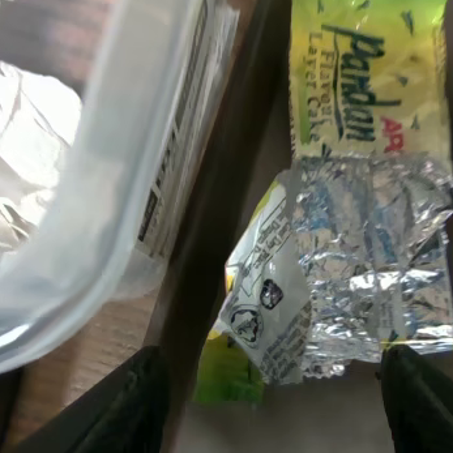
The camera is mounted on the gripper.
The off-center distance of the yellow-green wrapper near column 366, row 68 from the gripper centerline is 3.4 cm to the right.
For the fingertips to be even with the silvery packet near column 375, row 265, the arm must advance 4.1 cm.
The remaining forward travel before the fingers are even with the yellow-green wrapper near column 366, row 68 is 8.5 cm.
